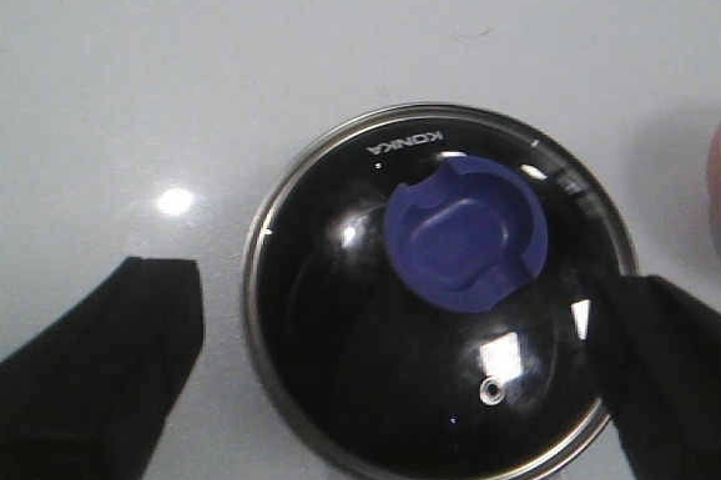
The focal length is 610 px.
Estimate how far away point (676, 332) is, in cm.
8.8
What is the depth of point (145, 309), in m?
0.087
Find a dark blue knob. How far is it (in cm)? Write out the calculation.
Pixel: (467, 235)
Edge pixels: (397, 273), (535, 197)
Span in pixels = √((535 − 397)² + (273 − 197)²) = 158 px
True span ≈ 6.1 cm
Depth = focal length × true span ÷ span in pixels = 610 × 6.1 ÷ 158 = 23.6 cm
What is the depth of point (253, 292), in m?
0.256
